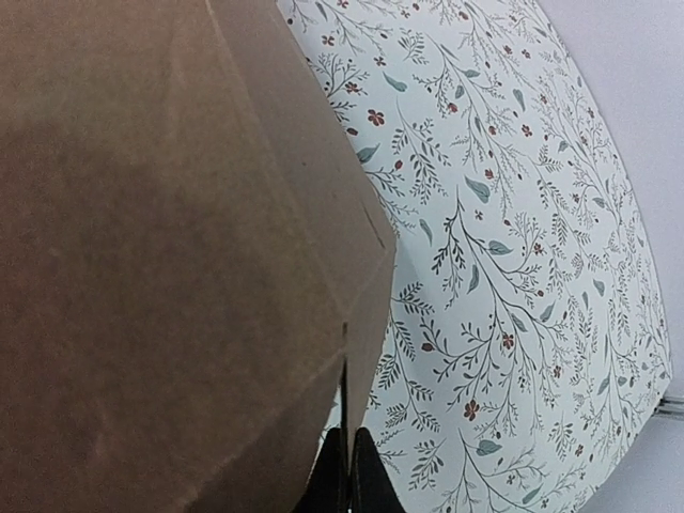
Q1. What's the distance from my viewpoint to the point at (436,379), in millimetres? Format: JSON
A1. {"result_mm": 291}

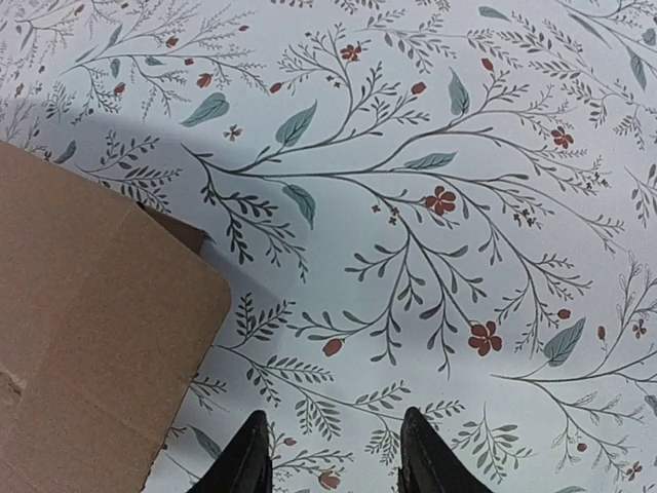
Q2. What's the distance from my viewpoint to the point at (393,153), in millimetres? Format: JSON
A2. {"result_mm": 183}

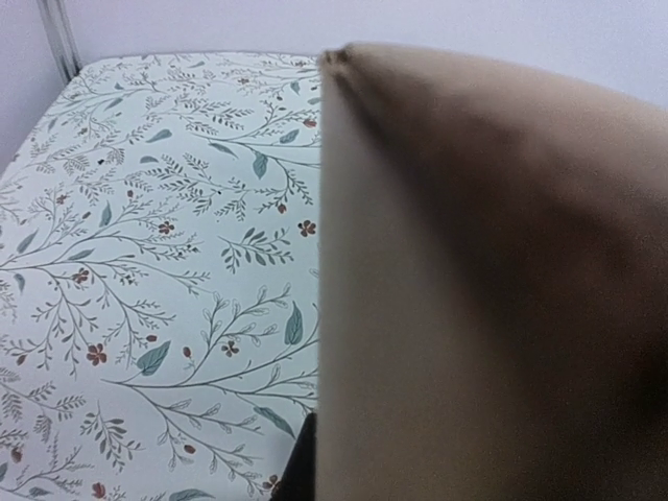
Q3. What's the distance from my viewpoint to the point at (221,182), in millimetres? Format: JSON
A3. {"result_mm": 332}

